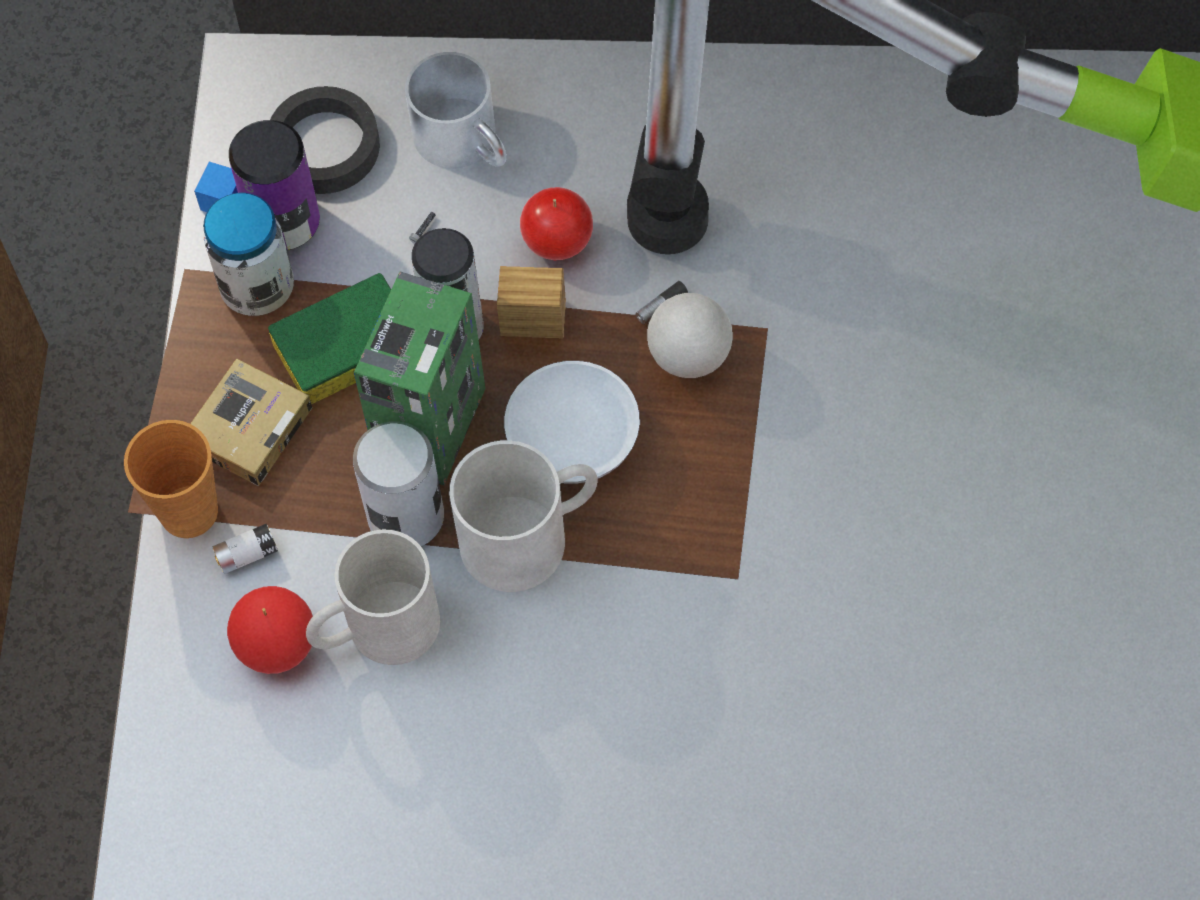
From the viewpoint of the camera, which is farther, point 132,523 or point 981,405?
point 132,523

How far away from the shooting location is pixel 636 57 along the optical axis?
8.075ft

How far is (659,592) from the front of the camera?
2.222 meters

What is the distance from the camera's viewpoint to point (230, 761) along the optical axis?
7.105ft

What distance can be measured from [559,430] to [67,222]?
3.617 feet

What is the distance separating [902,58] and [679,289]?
33.0 centimetres

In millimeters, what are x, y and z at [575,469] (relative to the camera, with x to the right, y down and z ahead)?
(-20, 16, 2171)

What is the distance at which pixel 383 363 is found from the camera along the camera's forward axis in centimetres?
213.0

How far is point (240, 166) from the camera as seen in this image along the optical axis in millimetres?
2276

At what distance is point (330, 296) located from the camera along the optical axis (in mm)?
2319

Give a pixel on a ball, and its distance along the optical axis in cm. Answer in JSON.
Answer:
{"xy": [689, 335], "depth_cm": 224.9}

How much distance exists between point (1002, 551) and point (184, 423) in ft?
2.292

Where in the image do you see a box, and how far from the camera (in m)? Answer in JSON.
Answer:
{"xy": [424, 365], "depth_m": 2.128}

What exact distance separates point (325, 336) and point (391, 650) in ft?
0.997

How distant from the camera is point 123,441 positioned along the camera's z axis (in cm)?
303.7

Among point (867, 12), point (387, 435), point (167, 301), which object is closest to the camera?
point (867, 12)

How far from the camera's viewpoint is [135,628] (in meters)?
2.220

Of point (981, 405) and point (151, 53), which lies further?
point (151, 53)

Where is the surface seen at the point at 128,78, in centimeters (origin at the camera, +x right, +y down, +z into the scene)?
(-58.6, -46.2, 325.9)
